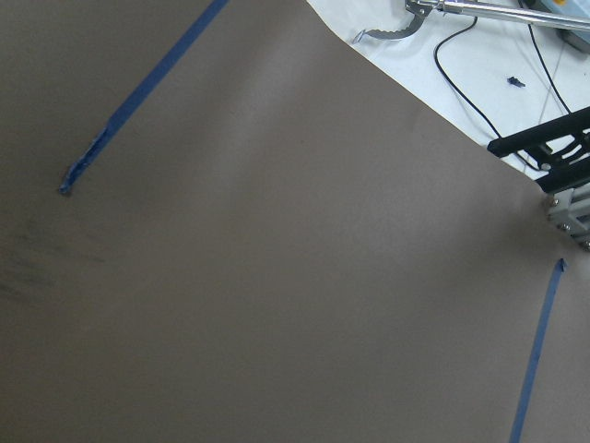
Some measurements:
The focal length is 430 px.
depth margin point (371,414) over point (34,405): 0.07 metres
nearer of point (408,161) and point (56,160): Point (56,160)
